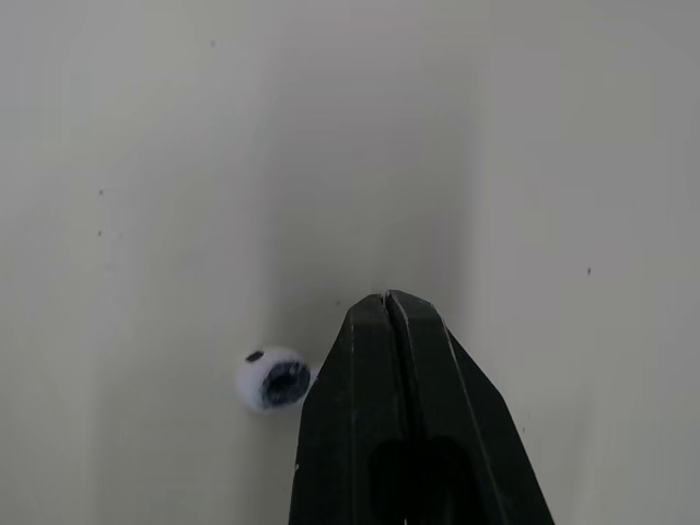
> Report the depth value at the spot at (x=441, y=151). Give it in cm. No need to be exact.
Around 10 centimeters.
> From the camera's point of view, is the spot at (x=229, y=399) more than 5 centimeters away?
Yep.
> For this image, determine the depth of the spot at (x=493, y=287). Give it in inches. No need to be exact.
Somewhere near 4 inches.
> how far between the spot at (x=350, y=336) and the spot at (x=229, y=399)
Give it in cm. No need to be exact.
Close to 4 centimeters.
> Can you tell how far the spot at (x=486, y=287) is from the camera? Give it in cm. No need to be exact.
I'd say 11 centimeters.
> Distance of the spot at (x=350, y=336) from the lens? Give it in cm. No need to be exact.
Maybe 7 centimeters.
